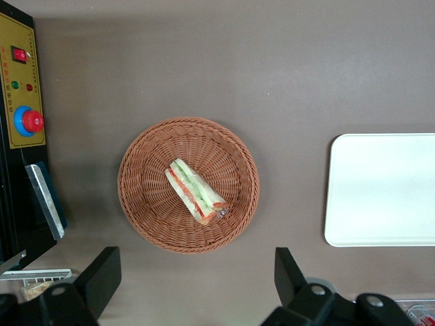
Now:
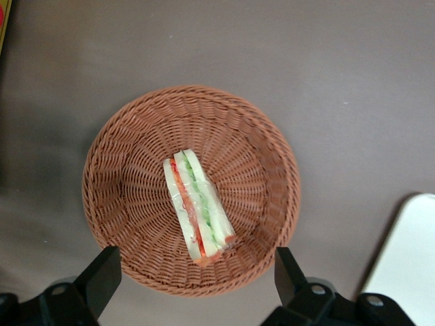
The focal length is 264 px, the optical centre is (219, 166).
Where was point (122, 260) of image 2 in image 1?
[160, 241]
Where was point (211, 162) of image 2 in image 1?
[195, 162]
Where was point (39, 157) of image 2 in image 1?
[87, 195]
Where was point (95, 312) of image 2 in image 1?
on the gripper
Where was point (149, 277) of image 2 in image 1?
[181, 246]
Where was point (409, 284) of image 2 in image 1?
[355, 198]
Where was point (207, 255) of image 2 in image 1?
[205, 216]
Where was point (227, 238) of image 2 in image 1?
[215, 203]
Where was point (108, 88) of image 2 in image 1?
[114, 137]
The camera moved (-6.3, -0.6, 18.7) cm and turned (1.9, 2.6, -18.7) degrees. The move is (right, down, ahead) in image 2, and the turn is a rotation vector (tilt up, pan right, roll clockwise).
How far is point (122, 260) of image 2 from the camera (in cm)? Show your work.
In image 1: (160, 241)
Lens distortion: small
Without the rotation = (160, 241) rotated by (-1.9, -2.6, 18.7) degrees = (124, 226)
Parallax in y = 226 - 260 = -34 px
Pixels from centre = 226 - 166 = 60 px
Depth = (focal length * move down - pixels from centre * move ahead) / parallax = (264 * (-0.6) - 60 * 18.7) / (-34) = (-158.4 - 1122) / (-34) = -1280.4 / (-34) = 37.7 cm
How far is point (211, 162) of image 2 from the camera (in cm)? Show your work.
In image 1: (195, 162)
Lens distortion: small
Without the rotation = (195, 162) rotated by (-1.9, -2.6, 18.7) degrees = (184, 161)
Parallax in x = 184 - 211 = -27 px
Pixels from centre = 184 - 219 = -35 px
Depth = (focal length * move right - pixels from centre * move ahead) / parallax = (264 * (-6.3) - (-35) * 18.7) / (-27) = (-1663.2 - (-654.5)) / (-27) = -1008.7 / (-27) = 37.4 cm
